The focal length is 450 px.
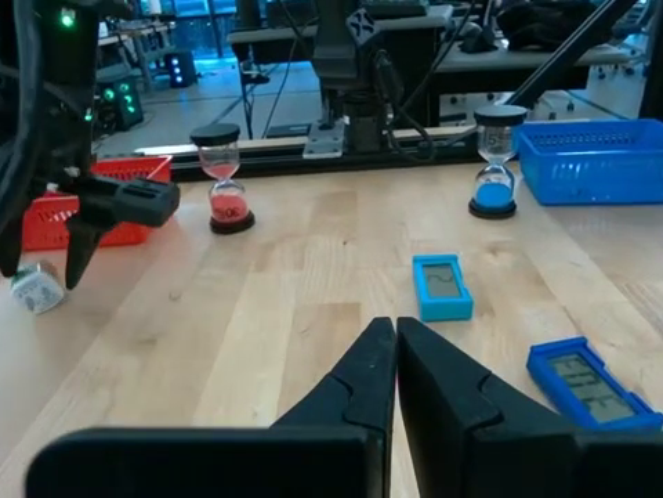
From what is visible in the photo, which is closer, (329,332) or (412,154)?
(329,332)

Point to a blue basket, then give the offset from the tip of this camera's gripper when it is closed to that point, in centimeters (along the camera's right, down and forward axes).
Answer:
[608, 139], offset (30.1, -14.5, 38.7)

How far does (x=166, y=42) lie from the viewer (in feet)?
16.474

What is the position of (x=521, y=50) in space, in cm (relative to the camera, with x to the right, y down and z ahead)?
(38.5, -40.1, 89.1)

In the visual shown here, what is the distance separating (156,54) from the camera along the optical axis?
4.997 metres

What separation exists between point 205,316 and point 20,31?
204 millimetres

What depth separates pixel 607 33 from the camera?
0.494 metres

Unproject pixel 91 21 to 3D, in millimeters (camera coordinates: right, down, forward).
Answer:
(-149, -141, 284)

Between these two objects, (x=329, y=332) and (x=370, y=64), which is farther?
(x=370, y=64)

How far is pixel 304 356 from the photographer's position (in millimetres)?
287

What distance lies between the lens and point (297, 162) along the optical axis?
0.577m

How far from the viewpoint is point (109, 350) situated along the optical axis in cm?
31.0

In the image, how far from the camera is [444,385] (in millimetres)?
69

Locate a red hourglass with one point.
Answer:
[225, 176]

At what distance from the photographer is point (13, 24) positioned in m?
0.262

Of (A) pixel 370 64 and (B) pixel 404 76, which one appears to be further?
(B) pixel 404 76

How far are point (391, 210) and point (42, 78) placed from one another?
12.16 inches

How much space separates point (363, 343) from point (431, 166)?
0.509 m

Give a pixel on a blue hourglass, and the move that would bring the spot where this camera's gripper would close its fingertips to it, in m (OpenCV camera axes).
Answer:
(495, 163), offset (0.141, -0.101, 0.310)

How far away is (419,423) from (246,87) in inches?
43.25
